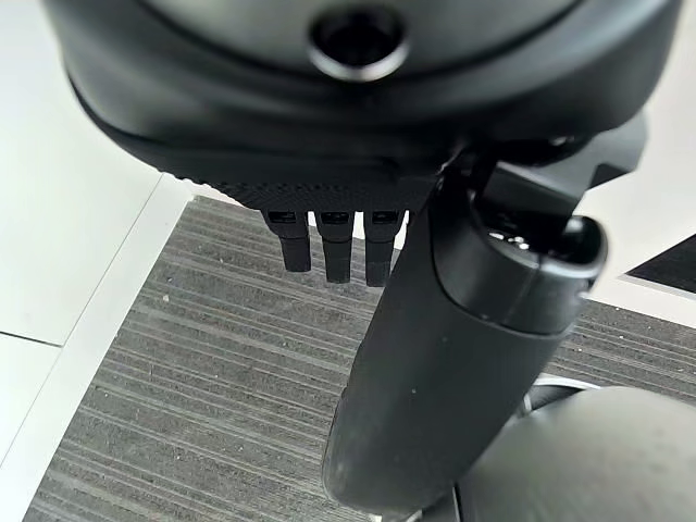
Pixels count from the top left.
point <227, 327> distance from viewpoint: 0.591 m
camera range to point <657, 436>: 0.083 m
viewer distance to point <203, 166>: 0.062 m
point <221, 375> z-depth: 0.562 m
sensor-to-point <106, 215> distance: 0.504 m
